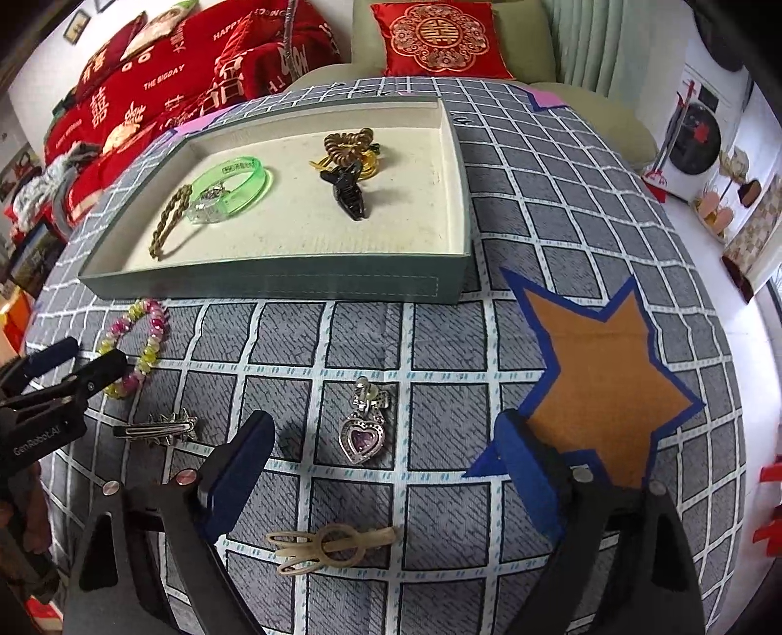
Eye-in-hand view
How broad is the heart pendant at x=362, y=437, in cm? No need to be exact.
2 centimeters

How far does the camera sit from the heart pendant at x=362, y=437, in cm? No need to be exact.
12 centimeters

